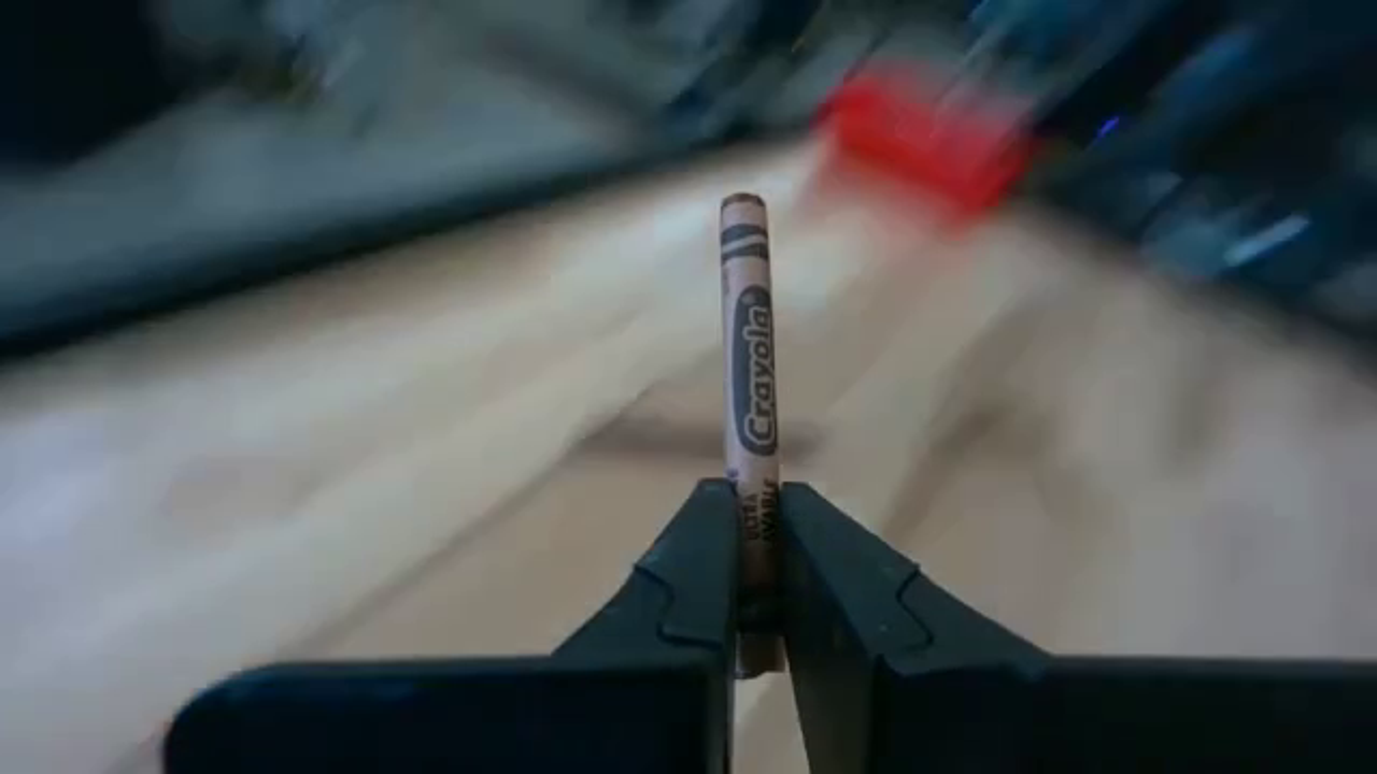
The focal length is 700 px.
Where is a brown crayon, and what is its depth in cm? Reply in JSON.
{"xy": [747, 312], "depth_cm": 10.7}
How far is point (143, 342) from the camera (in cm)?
23.0
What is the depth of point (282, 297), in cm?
26.4
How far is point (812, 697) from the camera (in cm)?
7.8
